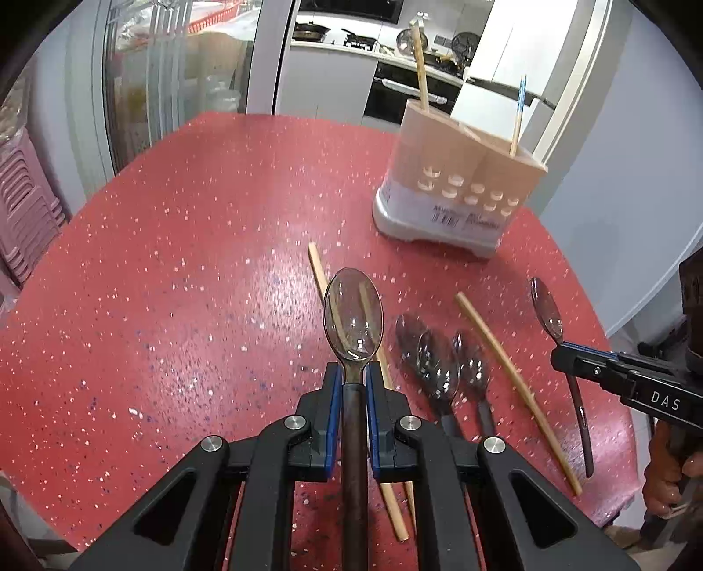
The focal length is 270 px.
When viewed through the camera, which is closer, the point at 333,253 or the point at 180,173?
the point at 333,253

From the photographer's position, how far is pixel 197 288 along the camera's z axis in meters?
0.183

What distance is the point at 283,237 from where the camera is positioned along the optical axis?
236 mm

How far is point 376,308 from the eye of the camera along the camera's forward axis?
0.439 feet

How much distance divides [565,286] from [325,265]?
0.350 meters

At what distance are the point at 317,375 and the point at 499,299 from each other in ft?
0.655

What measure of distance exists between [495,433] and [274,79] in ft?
2.307

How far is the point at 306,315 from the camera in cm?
19.2

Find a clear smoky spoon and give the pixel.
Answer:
(354, 316)

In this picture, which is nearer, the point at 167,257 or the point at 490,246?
the point at 167,257

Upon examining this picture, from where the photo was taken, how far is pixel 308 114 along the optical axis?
1651mm

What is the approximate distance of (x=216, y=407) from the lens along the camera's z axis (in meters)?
0.137

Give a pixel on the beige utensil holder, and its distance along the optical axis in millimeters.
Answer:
(462, 176), 211 millimeters

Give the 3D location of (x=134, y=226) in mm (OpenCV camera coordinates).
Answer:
(-230, -76, 206)

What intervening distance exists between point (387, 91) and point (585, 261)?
5.368ft

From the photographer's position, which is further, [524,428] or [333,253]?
[333,253]

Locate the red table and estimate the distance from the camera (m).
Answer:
(176, 272), 0.187 m

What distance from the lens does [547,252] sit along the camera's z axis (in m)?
0.359

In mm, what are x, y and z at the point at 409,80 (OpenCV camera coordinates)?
(369, -1482, 1361)

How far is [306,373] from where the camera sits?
0.542 feet
